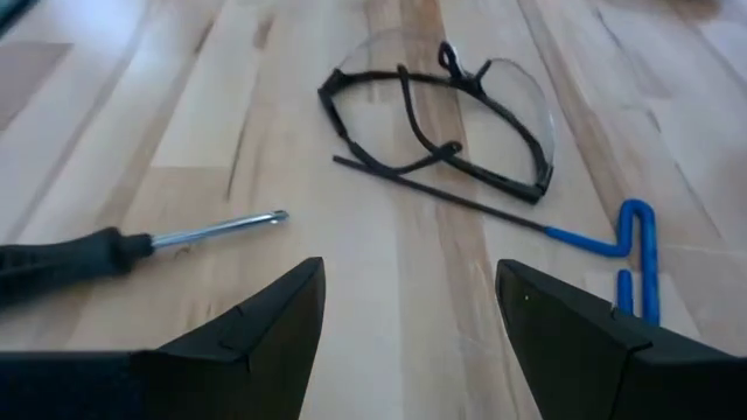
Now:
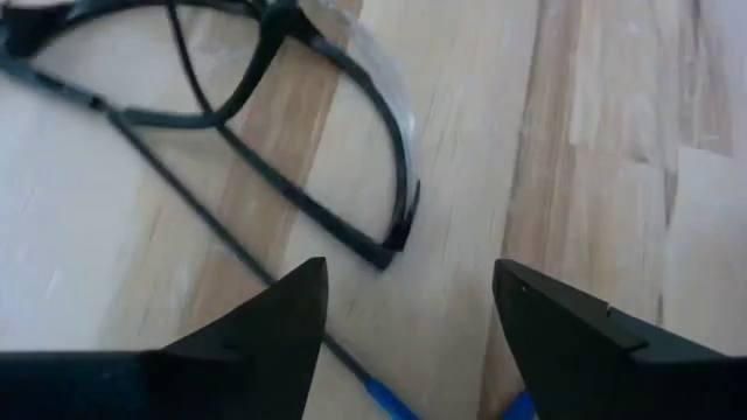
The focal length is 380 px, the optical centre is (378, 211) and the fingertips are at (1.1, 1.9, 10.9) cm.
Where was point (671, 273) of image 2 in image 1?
[674, 152]
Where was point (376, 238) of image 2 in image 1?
[529, 184]
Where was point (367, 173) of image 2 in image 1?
[513, 161]
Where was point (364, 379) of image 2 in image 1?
[544, 230]
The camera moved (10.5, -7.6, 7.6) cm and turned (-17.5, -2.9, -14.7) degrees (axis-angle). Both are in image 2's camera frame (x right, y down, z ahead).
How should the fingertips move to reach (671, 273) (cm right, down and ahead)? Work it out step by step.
In image 1: (674, 152)
Lens distortion: small
Without the rotation = (674, 152) rotated by (17.5, 2.9, 14.7) degrees = (750, 112)
Parallax in y = 112 - 273 = -161 px
Pixels from centre = 112 - 211 = -99 px
Depth = (focal length * move down - pixels from centre * move ahead) / parallax = (380 * (-7.6) - (-99) * 7.6) / (-161) = (-2888 - (-752.4)) / (-161) = -2135.6 / (-161) = 13.3 cm
Right of the camera = (x - centre x) * depth / focal length = (671 - 378) * 13.3 / 380 = 10.3 cm
Down from the camera = (y - centre y) * depth / focal length = (273 - 211) * 13.3 / 380 = 2.2 cm
Offset = (right, down, depth) - fingertips = (10.3, 2.2, 13.3) - (1.1, 1.9, 10.9) = (9.2, 0.3, 2.4) cm
Between the fingers? no
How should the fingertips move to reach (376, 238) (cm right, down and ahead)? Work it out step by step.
In image 1: (529, 184)
Lens distortion: small
Without the rotation = (529, 184) rotated by (17.5, 2.9, 14.7) degrees = (579, 107)
Parallax in x = 579 - 376 = 203 px
Pixels from centre = 579 - 378 = 201 px
Depth = (focal length * move right - pixels from centre * move ahead) / parallax = (380 * 10.5 - 201 * 7.6) / 203 = (3990 - 1527.6) / 203 = 2462.4 / 203 = 12.1 cm
Right of the camera = (x - centre x) * depth / focal length = (376 - 378) * 12.1 / 380 = -0.1 cm
Down from the camera = (y - centre y) * depth / focal length = (238 - 211) * 12.1 / 380 = 0.9 cm
Offset = (right, down, depth) - fingertips = (-0.1, 0.9, 12.1) - (1.1, 1.9, 10.9) = (-1.2, -1.0, 1.2) cm
Between the fingers? maybe
